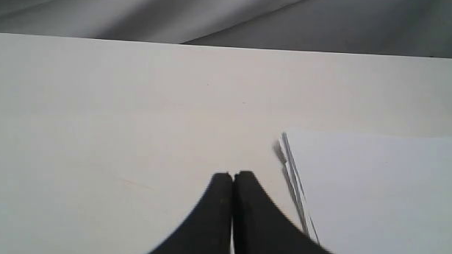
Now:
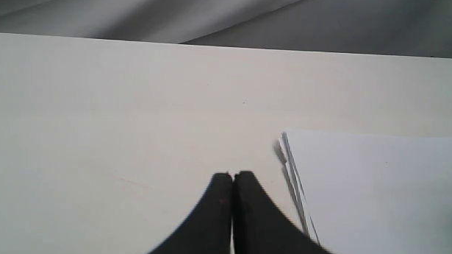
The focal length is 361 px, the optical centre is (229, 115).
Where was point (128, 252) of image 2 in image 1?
[127, 253]
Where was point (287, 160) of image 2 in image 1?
[286, 160]
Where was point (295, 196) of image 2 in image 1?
[295, 196]
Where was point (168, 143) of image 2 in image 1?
[168, 143]
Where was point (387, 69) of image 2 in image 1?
[387, 69]
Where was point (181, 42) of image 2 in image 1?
[181, 42]
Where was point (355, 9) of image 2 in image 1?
[355, 10]
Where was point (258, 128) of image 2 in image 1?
[258, 128]
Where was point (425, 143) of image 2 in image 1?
[425, 143]
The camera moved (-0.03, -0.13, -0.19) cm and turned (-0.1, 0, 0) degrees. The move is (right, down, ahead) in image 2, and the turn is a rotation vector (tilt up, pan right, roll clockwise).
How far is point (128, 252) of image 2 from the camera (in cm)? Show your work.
Match in image 1: (127, 253)
Lens distortion: small
Without the rotation = (127, 253) rotated by (0.1, 0, 0) degrees = (127, 252)
Parallax in x = 127 - 128 = -1 px, too small to triangulate
Depth ≈ 30.2 cm
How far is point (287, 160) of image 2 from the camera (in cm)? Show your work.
Match in image 1: (286, 160)
Lens distortion: small
Without the rotation = (286, 160) rotated by (0.1, 0, 0) degrees = (286, 159)
Parallax in x = 286 - 287 = -1 px, too small to triangulate
Depth ≈ 40.7 cm
